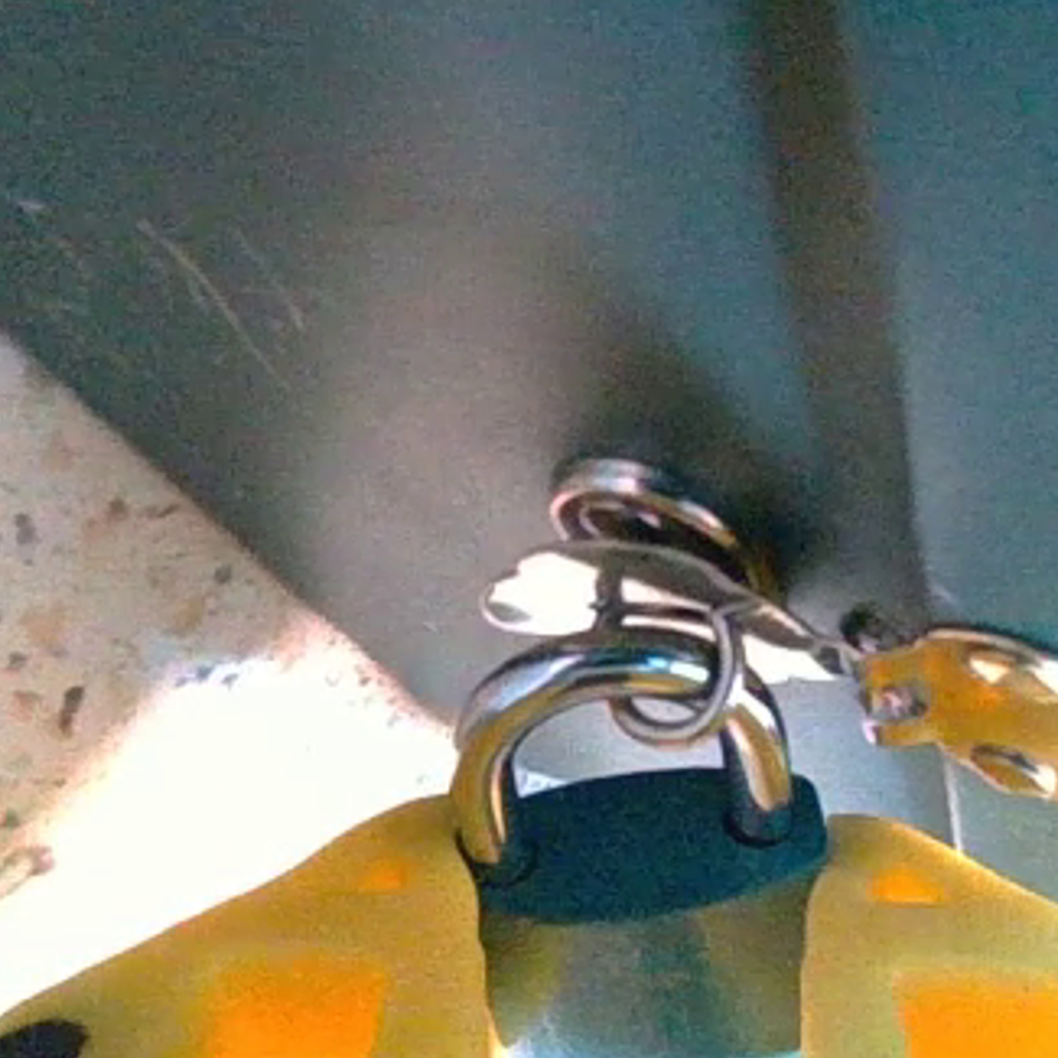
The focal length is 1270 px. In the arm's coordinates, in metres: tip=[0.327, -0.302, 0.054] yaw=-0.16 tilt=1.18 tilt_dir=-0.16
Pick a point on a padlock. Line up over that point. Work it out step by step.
Padlock: at (642, 896)
Going straight down, the gripper lands at: (200, 742)
Error right in the image: about -0.012 m, after correcting for the viewing angle (in raw pixels, the point is right of the landing spot)
Error up in the image: about 0.013 m, after correcting for the viewing angle (in raw pixels, the point is below the landing spot)
Image right, in the arm's axes = (cos(yaw), sin(yaw)) = (cos(-0.16), sin(-0.16)) = (0.987, -0.159)
Image up, in the arm's axes = (-sin(yaw), cos(yaw)) = (0.159, 0.987)
Move = error right * image right + error up * image up = -0.012 * (0.987, -0.159) + 0.013 * (0.159, 0.987) = (-0.010, 0.015) m
Target = tip + move = (0.327, -0.302) + (-0.010, 0.015) = (0.317, -0.287) m
Distance to move = sqrt((-0.010)^2 + 0.015^2) = 0.018 m
Lined up before the move (within 0.02 m)? 0.018 < 0.02, so yes
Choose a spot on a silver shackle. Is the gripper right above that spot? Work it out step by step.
Silver shackle: at (626, 662)
Going straight down, the gripper lands at: (200, 742)
Error right in the image: about -0.006 m, after correcting for the viewing angle (in raw pixels, the point is right of the landing spot)
Error up in the image: about 0.026 m
Image right, in the arm's axes = (cos(yaw), sin(yaw)) = (cos(-0.16), sin(-0.16)) = (0.987, -0.159)
Image up, in the arm's axes = (-sin(yaw), cos(yaw)) = (0.159, 0.987)
Move = error right * image right + error up * image up = -0.006 * (0.987, -0.159) + 0.026 * (0.159, 0.987) = (-0.002, 0.027) m
Target = tip + move = (0.327, -0.302) + (-0.002, 0.027) = (0.325, -0.275) m
Distance to move = sqrt((-0.002)^2 + 0.027^2) = 0.027 m
Lined up (within 0.02 m)? 0.027 >= 0.02, so no
